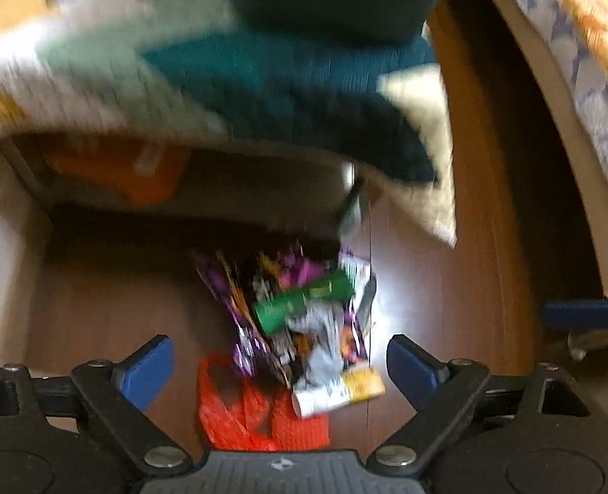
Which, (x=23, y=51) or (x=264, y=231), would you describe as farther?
(x=264, y=231)

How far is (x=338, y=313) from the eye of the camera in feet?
1.698

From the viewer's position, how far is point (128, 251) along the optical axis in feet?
1.936

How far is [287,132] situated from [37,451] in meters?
0.312

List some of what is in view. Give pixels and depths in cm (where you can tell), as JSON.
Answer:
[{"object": "zigzag quilt", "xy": [159, 70], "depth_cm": 27.7}, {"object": "green wrapper", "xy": [306, 304], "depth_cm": 50.9}, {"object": "wood floor", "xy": [483, 222], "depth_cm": 75.2}, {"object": "orange-red net bag", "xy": [252, 413]}]

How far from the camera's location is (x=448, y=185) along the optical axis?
34.4 centimetres

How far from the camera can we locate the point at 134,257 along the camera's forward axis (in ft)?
1.929

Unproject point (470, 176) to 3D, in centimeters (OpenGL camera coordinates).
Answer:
(36.1, 15.1, -79.0)

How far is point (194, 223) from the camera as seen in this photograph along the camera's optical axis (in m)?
0.621

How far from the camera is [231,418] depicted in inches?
19.51

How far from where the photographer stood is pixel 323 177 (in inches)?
22.60

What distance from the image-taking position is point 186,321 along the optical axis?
571 millimetres

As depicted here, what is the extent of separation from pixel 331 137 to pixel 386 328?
0.387 metres

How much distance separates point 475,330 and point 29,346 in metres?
0.765

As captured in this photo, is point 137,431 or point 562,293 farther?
point 562,293

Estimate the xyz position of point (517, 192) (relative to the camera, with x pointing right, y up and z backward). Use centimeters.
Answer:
(49.1, 12.4, -80.4)

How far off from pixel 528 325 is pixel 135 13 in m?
0.814

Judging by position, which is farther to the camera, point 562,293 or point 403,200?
point 562,293
